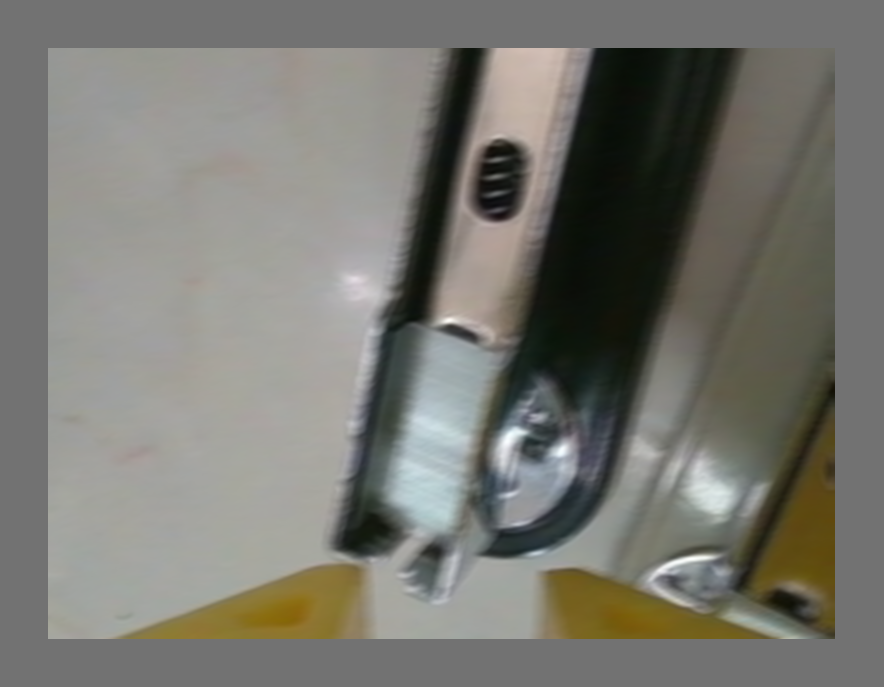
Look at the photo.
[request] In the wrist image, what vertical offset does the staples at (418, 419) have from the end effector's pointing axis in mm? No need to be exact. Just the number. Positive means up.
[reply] +9
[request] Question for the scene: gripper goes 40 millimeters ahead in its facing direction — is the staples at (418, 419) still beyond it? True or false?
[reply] False.
